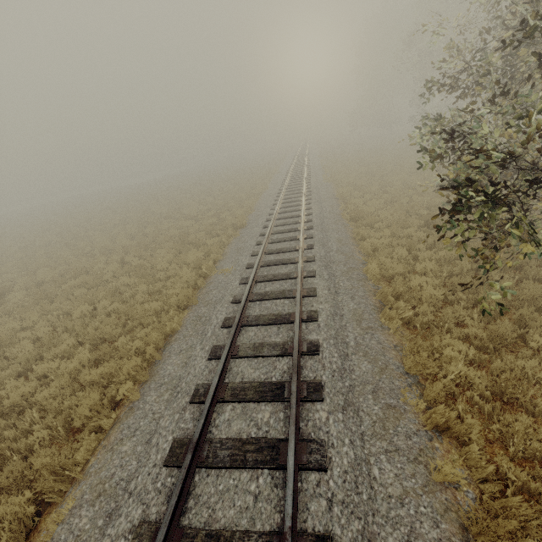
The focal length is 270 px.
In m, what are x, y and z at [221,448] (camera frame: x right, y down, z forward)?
(-0.77, 2.77, 4.24)

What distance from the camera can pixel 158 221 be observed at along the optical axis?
20.7m

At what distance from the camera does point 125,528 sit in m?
3.61

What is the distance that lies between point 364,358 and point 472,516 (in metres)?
2.66

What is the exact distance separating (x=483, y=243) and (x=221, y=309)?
623 cm

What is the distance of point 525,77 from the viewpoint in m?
6.11

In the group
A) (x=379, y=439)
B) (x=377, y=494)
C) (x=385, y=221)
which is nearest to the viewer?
(x=377, y=494)

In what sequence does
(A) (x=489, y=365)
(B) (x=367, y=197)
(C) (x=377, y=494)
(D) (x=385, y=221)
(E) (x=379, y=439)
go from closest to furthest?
1. (C) (x=377, y=494)
2. (E) (x=379, y=439)
3. (A) (x=489, y=365)
4. (D) (x=385, y=221)
5. (B) (x=367, y=197)

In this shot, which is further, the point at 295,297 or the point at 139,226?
the point at 139,226

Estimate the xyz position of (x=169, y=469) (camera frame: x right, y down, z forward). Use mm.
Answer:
(-1554, 3049, 4160)

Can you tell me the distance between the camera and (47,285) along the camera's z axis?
13078 millimetres

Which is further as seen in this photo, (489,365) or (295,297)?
(295,297)

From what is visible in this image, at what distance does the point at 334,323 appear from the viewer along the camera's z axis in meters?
6.50

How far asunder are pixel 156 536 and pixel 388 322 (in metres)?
5.72

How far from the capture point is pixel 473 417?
467 cm

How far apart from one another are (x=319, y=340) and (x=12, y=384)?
768cm

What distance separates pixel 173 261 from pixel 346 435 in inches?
417

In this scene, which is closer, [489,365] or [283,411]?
[283,411]

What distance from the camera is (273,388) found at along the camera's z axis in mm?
5047

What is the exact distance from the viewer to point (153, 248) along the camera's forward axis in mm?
15180

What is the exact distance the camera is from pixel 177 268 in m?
12.1

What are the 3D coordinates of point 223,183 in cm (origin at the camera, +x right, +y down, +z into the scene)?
(-546, -1019, 3150)

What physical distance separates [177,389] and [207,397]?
1.10m
